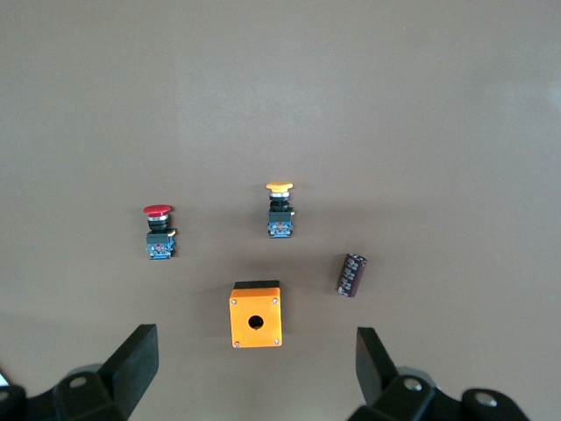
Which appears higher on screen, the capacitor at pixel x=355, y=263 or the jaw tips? The capacitor at pixel x=355, y=263
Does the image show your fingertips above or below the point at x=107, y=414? Above
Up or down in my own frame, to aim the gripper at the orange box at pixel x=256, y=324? down
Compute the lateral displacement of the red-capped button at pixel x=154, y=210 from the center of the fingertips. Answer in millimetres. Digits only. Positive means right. -170
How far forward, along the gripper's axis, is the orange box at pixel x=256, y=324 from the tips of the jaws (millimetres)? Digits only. 320
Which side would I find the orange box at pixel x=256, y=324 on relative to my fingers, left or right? left
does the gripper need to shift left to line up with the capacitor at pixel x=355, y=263 No
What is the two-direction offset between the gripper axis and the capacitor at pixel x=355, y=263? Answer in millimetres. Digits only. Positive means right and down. (123, 58)
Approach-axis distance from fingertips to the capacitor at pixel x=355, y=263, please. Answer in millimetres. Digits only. 340
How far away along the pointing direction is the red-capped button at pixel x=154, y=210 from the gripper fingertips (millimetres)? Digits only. 330
